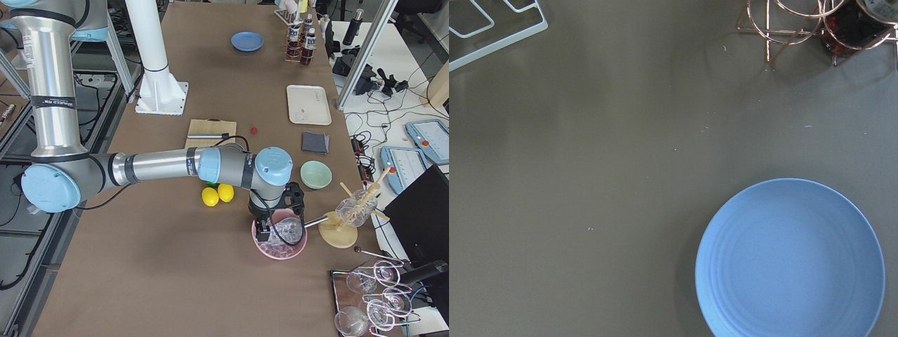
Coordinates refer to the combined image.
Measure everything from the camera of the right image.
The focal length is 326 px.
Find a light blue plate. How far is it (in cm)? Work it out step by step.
Position in the image: (791, 260)
Edge pixels: (697, 257), (882, 257)
Span in pixels = 882 − 697 = 185 px
Physical span ≈ 22.1 cm
Depth = focal length × physical span / span in pixels = 326 × 22.1 / 185 = 38.9 cm
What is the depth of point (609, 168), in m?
0.40
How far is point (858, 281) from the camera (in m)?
0.39
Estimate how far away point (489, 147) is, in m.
0.41
